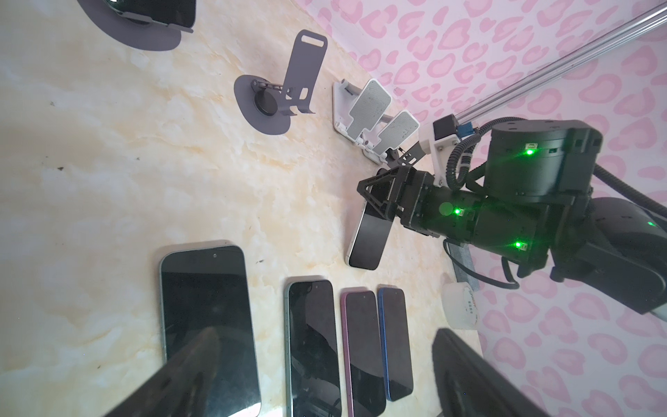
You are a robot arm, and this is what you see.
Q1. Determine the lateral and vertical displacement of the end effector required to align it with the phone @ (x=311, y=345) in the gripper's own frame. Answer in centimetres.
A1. The alignment correction needed for the phone @ (x=311, y=345) in gripper coordinates is 1.6 cm to the left and 16.1 cm down.

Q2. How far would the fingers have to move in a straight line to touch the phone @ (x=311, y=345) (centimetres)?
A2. Measured at the fingertips, my distance to the phone @ (x=311, y=345) is 19.4 cm.

